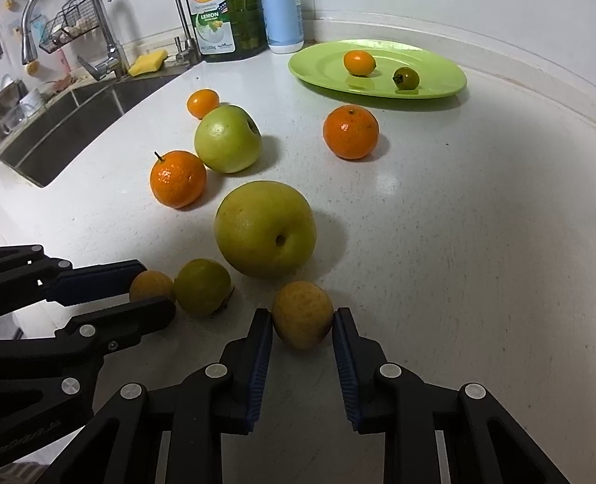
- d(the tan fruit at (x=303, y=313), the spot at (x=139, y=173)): 21 centimeters
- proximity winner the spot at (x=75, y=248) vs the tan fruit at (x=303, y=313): the tan fruit at (x=303, y=313)
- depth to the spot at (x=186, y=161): 18 centimeters
